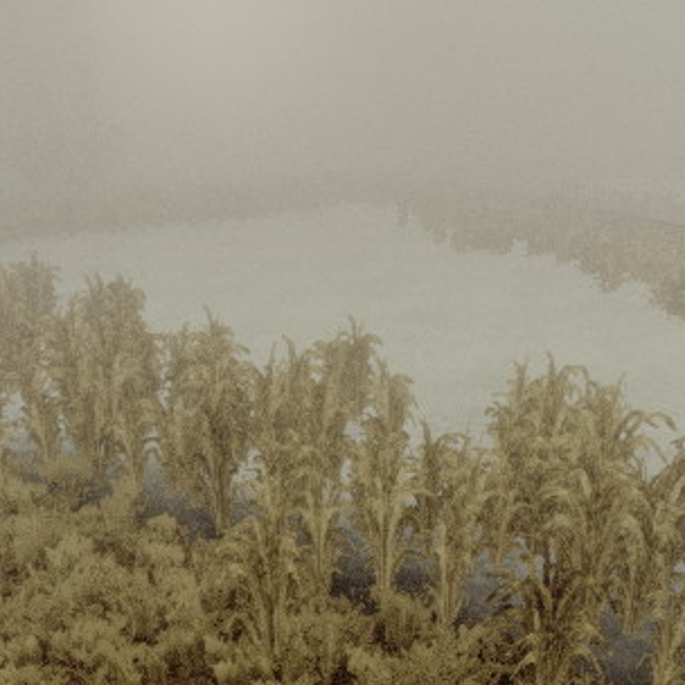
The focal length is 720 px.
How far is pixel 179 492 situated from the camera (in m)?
9.76

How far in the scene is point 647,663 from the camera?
650cm

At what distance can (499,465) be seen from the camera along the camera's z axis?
8019mm

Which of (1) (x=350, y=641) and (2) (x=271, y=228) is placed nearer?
(1) (x=350, y=641)

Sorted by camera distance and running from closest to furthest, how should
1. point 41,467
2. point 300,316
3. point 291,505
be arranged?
point 291,505
point 41,467
point 300,316

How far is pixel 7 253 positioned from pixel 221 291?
13.5 m

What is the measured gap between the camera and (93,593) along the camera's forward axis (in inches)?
280

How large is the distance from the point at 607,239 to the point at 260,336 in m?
12.1

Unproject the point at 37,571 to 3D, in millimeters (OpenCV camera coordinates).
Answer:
(-3275, 2461, 7323)

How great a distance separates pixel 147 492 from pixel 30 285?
11119mm

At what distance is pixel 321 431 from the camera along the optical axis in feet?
32.0

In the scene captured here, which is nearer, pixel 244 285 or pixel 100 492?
pixel 100 492

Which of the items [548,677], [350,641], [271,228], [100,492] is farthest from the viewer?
[271,228]

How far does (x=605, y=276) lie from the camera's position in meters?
23.0

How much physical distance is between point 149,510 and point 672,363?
39.2 ft

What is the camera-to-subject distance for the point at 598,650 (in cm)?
666

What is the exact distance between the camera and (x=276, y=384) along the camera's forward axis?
9.68 metres

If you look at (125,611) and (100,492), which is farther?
(100,492)
